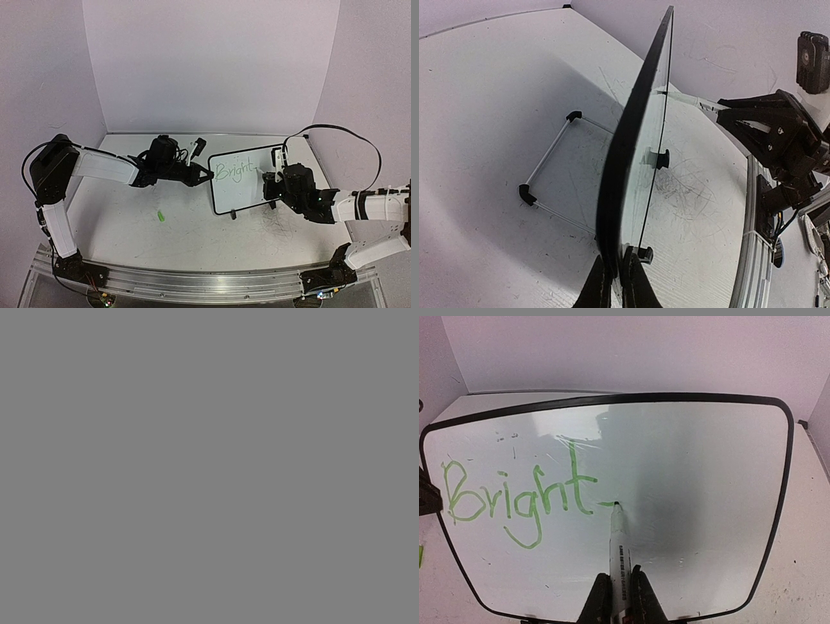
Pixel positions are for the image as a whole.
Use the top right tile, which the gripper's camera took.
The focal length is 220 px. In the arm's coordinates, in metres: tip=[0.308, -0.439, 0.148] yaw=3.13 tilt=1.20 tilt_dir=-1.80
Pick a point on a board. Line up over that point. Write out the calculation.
Board: pixel (631, 135)
Where the gripper would land: (552, 280)
Gap right in the picture: about -0.027 m (measured in the arm's xy plane; from this camera angle, the point appears right of the landing spot)
Gap up in the picture: about 0.021 m
Picture right, in the arm's axes = (cos(yaw), sin(yaw)) = (cos(3.13), sin(3.13)) = (-1.000, 0.012)
Picture up, in the arm's axes = (-sin(yaw), cos(yaw)) = (-0.012, -1.000)
Move = gap right * picture right + gap up * picture up = -0.027 * (-1.000, 0.012) + 0.021 * (-0.012, -1.000) = (0.027, -0.021) m
Target = tip + move = (0.308, -0.439) + (0.027, -0.021) = (0.335, -0.460) m
Length of the move = sqrt(0.027^2 + (-0.021)^2) = 0.034 m
Lined up to begin with (within 0.02 m)? 0.034 >= 0.02, so no
